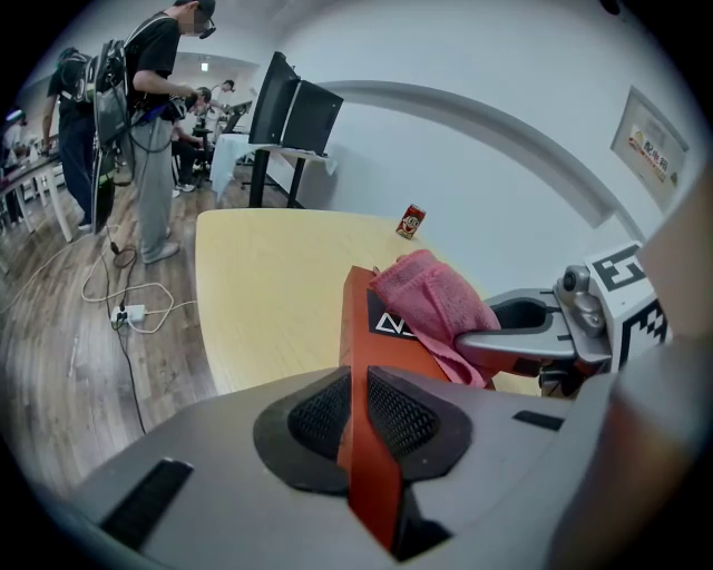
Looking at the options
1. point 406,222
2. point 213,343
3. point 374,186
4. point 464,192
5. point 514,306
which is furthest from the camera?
point 374,186

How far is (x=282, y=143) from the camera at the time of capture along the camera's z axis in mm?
885

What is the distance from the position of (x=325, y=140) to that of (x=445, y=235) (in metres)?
1.140

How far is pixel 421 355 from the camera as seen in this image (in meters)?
0.140

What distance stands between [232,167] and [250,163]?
260.3 cm

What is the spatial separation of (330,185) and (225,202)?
1.253 metres

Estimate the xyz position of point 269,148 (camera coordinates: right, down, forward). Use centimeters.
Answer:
(-57.3, -87.4, 82.6)

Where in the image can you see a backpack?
[109,95]

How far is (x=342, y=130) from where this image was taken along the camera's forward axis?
4.153 feet

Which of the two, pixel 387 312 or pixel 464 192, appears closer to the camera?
pixel 387 312

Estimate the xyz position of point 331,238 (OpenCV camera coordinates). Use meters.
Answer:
(-0.049, -0.083, 0.294)

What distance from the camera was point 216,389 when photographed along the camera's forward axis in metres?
0.087

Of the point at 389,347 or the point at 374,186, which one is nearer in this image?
the point at 389,347

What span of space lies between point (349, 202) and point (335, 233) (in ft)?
4.232

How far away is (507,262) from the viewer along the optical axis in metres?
0.775

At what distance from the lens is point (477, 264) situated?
90.1cm

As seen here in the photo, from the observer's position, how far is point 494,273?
0.841 m

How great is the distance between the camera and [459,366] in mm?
136
